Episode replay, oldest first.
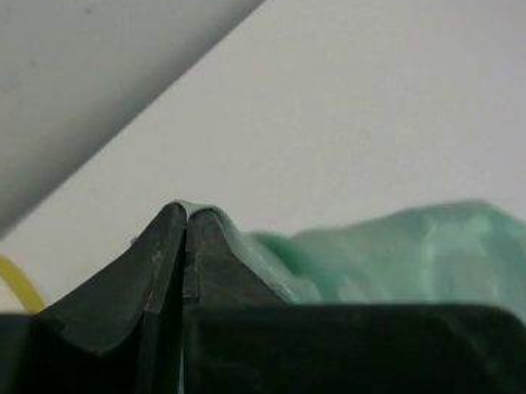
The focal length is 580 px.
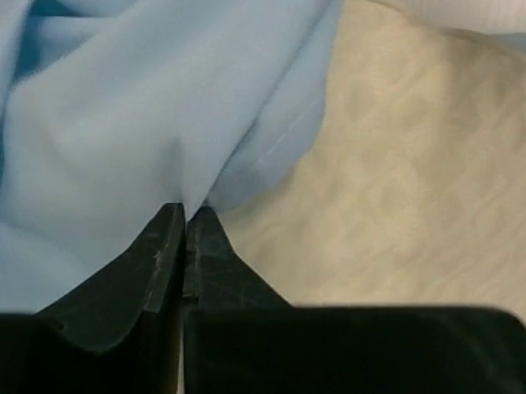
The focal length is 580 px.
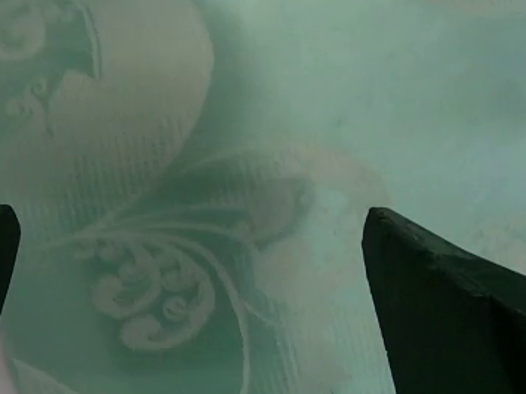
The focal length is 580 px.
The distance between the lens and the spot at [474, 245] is 9.3 in.
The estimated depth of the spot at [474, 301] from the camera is 3.6 in.
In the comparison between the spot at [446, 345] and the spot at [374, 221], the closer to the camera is the spot at [446, 345].
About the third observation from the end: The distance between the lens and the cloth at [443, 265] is 18.9 in.
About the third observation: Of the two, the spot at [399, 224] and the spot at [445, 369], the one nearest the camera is the spot at [445, 369].
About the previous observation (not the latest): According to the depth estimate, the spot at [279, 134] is 5.9 in from the camera.
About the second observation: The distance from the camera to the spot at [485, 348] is 1.3 in.
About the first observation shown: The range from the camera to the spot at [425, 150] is 21.7 in.
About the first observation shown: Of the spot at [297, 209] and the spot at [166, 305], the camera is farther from the spot at [297, 209].
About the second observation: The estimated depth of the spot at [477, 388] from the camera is 1.3 in.
